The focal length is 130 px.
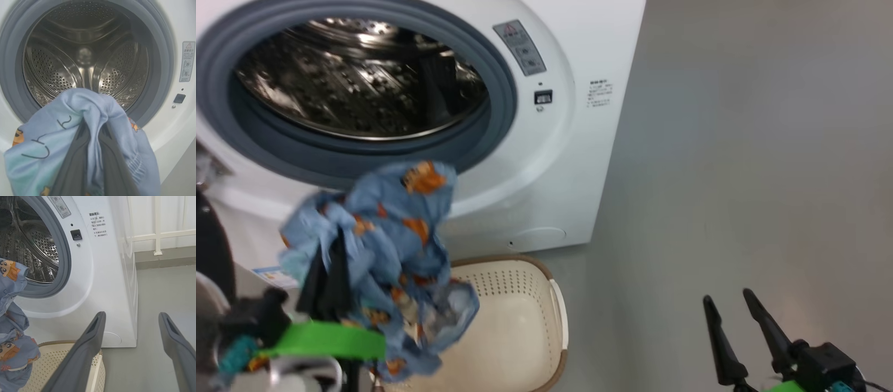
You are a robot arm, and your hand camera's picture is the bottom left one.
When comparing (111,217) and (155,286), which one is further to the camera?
(155,286)

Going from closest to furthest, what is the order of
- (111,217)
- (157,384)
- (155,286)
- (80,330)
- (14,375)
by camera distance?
1. (111,217)
2. (14,375)
3. (157,384)
4. (80,330)
5. (155,286)

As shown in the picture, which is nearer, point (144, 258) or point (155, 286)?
point (155, 286)

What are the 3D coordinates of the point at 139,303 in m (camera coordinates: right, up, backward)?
(0.235, -0.057, -0.736)

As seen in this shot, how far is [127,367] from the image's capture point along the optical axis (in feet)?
1.58

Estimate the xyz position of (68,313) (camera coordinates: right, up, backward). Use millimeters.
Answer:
(-94, -64, -469)

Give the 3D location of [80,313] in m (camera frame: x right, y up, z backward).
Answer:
(-0.055, -0.063, -0.455)

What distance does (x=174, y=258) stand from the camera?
925 millimetres

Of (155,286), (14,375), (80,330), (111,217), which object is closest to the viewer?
(111,217)

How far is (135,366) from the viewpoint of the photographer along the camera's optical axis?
0.47 m

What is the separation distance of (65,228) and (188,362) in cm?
33.6

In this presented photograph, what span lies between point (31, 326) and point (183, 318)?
25.18 inches

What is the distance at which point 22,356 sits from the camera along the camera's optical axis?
13.05 inches

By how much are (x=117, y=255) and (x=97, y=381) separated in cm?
31.7

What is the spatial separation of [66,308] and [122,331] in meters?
0.20

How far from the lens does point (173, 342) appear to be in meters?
0.07

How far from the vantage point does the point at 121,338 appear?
48.9 centimetres

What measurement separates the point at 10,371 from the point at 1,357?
0.04 m

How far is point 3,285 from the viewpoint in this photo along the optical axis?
0.31m

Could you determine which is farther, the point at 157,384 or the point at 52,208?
the point at 157,384

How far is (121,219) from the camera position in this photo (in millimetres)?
341

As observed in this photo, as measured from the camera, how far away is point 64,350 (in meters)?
0.52

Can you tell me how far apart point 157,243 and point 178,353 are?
109.5 cm
